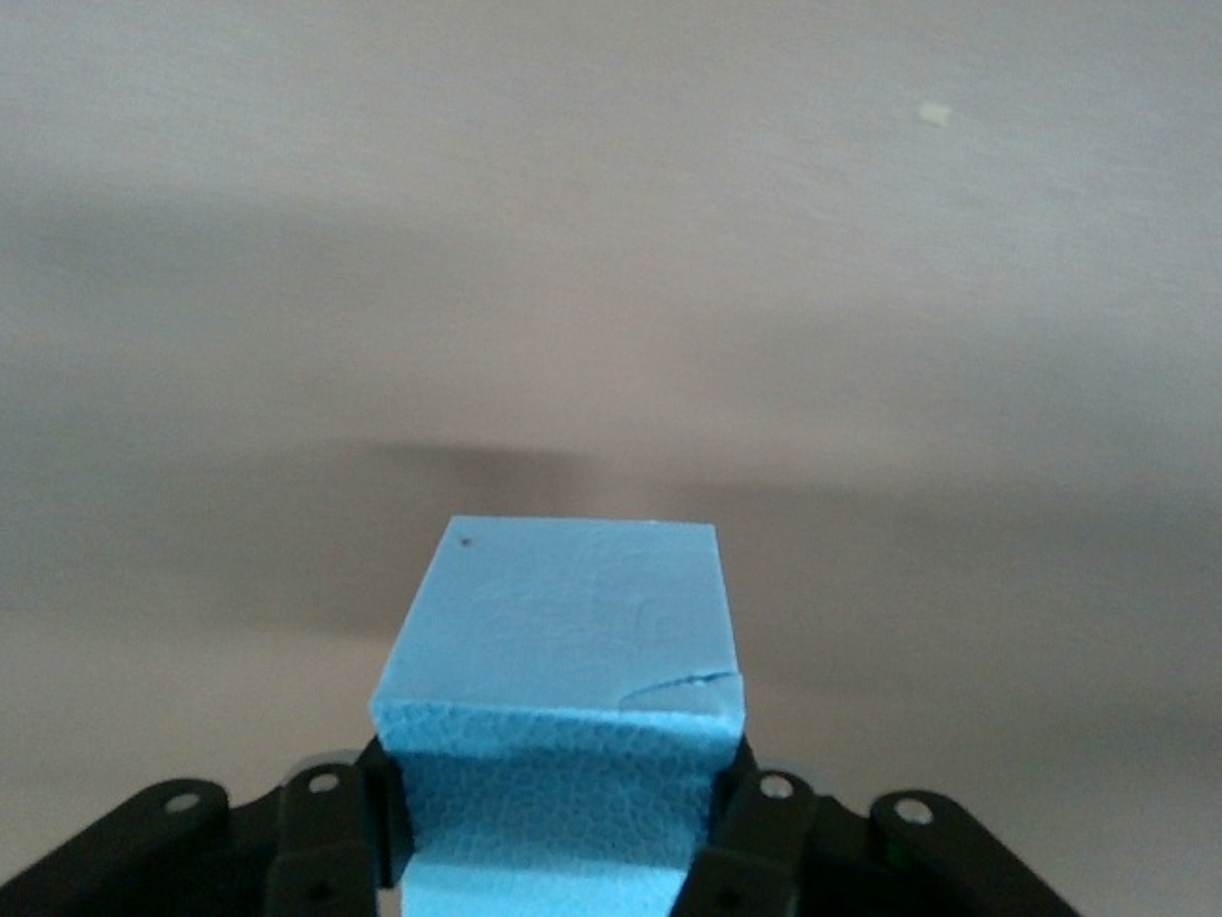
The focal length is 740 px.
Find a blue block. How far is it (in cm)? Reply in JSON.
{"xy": [558, 705], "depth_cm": 12.1}
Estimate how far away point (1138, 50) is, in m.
0.21
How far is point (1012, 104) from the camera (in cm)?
21.1
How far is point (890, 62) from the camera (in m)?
0.21
